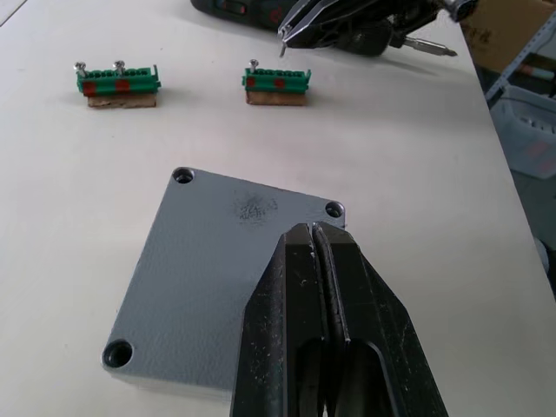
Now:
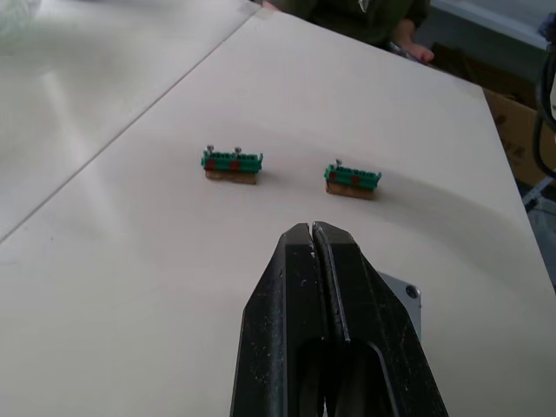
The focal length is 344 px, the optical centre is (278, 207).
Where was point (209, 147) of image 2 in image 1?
[79, 64]
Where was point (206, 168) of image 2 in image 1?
[86, 95]
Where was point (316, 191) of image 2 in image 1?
[234, 104]
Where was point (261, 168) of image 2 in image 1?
[161, 85]
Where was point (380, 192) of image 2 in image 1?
[312, 94]
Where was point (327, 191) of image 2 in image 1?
[248, 102]
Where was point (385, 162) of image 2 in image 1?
[320, 59]
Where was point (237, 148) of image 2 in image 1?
[119, 62]
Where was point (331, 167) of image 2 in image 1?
[247, 71]
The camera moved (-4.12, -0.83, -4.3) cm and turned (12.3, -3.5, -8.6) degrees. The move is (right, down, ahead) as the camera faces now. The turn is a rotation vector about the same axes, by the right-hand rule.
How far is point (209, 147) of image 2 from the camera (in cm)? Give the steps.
Match in image 1: (79, 64)
Lens distortion: small
Without the rotation = (79, 64) rotated by (-12.3, 3.5, 8.6) degrees = (134, 124)
Disparity in x = 134 - 209 = -75 px
Pixels from centre = 134 - 278 = -144 px
Depth = (focal length * move right - pixels from centre * move ahead) / disparity = (344 * (-4.12) - (-144) * (-4.3)) / (-75) = (-1417.28 - 619.2) / (-75) = -2036.48 / (-75) = 27.2 cm
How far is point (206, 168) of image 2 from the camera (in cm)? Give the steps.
Match in image 1: (86, 95)
Lens distortion: small
Without the rotation = (86, 95) rotated by (-12.3, 3.5, 8.6) degrees = (133, 151)
Disparity in x = 133 - 206 = -73 px
Pixels from centre = 133 - 278 = -145 px
Depth = (focal length * move right - pixels from centre * move ahead) / disparity = (344 * (-4.12) - (-145) * (-4.3)) / (-73) = (-1417.28 - 623.5) / (-73) = -2040.78 / (-73) = 28.0 cm
